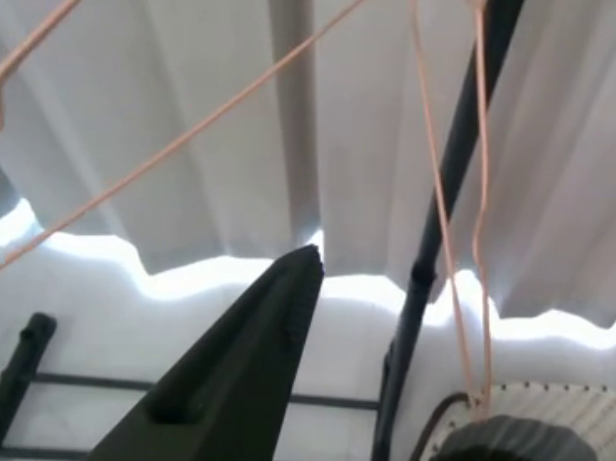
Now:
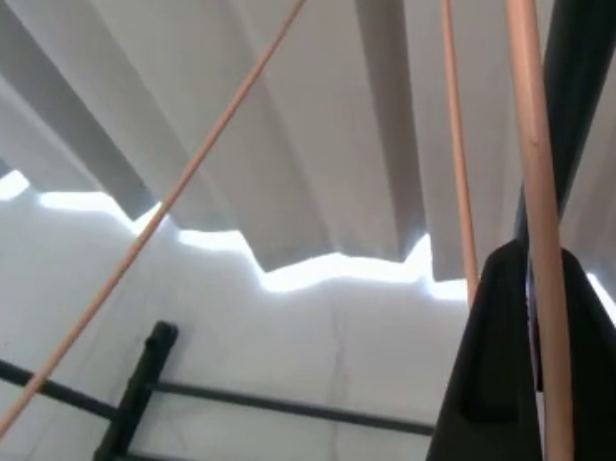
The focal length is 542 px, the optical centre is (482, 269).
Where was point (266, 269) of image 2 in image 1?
[150, 272]
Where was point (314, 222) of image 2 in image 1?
[205, 226]
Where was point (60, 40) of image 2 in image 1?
out of view
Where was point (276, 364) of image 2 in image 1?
[168, 360]
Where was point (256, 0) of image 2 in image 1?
[165, 17]
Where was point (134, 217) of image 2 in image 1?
out of view
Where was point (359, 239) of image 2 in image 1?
[251, 241]
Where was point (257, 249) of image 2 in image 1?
[142, 251]
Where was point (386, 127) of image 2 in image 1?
[285, 134]
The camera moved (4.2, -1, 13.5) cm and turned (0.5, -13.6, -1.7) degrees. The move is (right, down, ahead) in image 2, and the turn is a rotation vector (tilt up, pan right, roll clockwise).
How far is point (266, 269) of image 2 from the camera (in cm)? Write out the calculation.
Same point in image 1: (150, 272)
Lens distortion: small
With the camera's turn undone = (150, 272) rotated by (-0.5, 13.6, 1.7) degrees = (307, 269)
Shift in x = 307 - 266 = 41 px
Pixels from centre = 307 - 482 = -175 px
Depth = (focal length * move right - pixels from centre * move ahead) / shift = (542 * 4.2 - (-175) * 13.5) / 41 = (2276.4 - (-2362.5)) / 41 = 4638.9 / 41 = 113.1 cm
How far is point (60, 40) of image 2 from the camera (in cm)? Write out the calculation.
Same point in image 1: out of view, so can't triangulate
Estimated depth: about 78.2 cm
